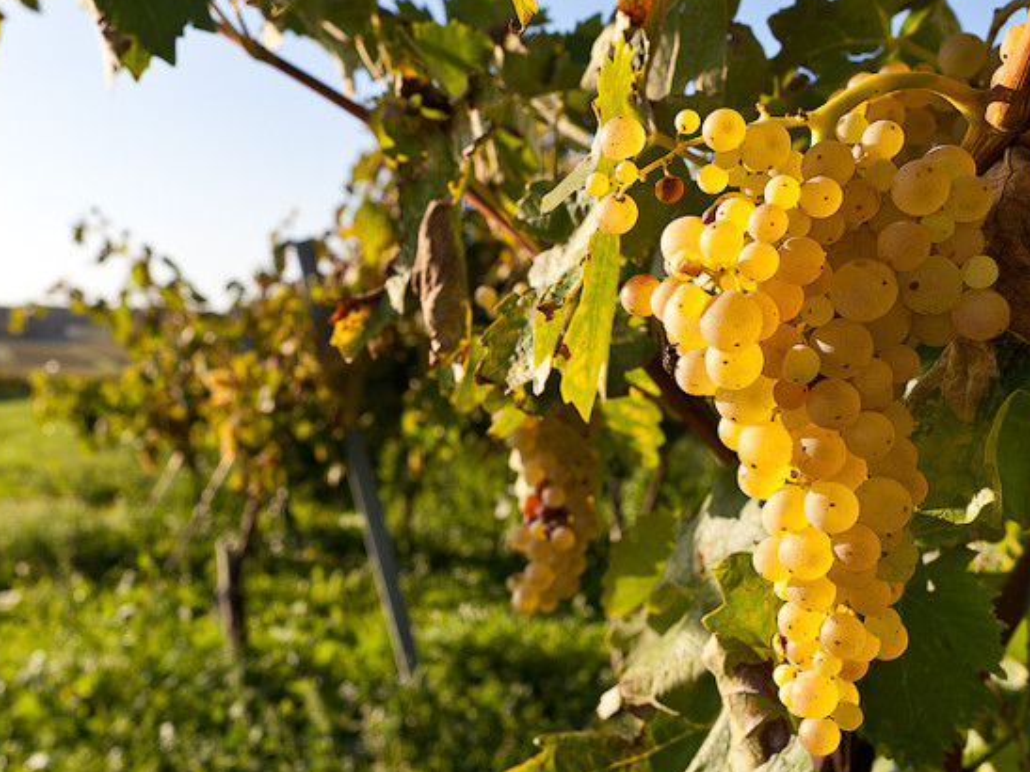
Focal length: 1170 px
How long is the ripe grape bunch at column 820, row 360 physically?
7.1 inches.
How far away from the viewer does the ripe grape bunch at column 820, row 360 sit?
13.2 inches.
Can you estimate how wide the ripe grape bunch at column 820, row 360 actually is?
3.8 inches.
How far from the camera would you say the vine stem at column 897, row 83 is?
13.3 inches.
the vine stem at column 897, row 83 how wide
0.2 inches.
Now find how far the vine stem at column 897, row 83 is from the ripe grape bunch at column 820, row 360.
3.3 inches.
